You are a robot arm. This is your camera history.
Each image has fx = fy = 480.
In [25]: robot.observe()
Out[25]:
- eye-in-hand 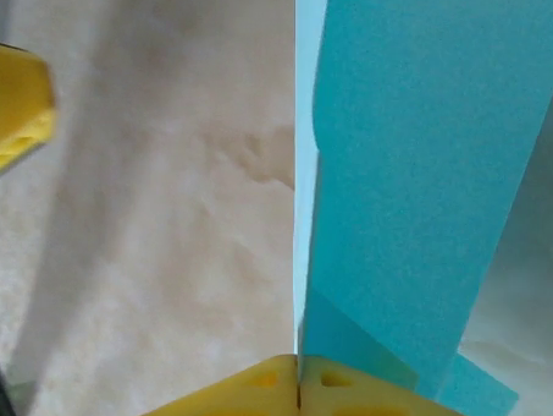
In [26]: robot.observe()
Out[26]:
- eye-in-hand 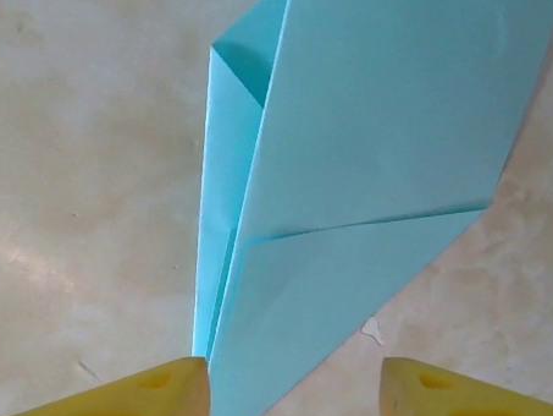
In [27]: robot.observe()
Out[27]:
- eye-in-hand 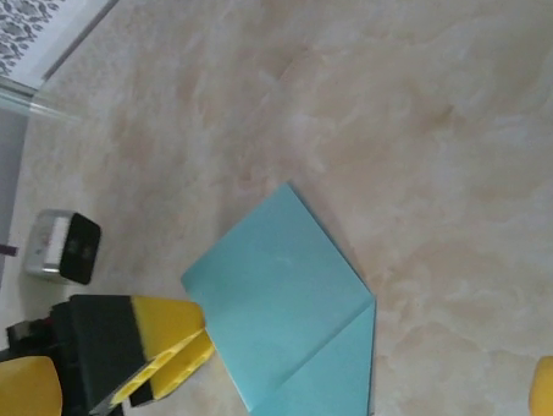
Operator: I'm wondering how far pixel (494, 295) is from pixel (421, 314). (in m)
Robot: 0.036 m
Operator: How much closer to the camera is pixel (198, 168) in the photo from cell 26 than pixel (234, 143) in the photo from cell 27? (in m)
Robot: 0.247 m
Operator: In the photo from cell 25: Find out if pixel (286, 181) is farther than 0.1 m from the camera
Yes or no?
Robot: yes
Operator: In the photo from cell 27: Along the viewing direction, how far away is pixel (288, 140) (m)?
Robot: 0.324 m
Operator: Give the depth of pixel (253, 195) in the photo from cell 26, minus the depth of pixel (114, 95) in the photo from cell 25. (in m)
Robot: -0.222 m
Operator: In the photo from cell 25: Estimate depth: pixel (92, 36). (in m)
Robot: 0.376 m
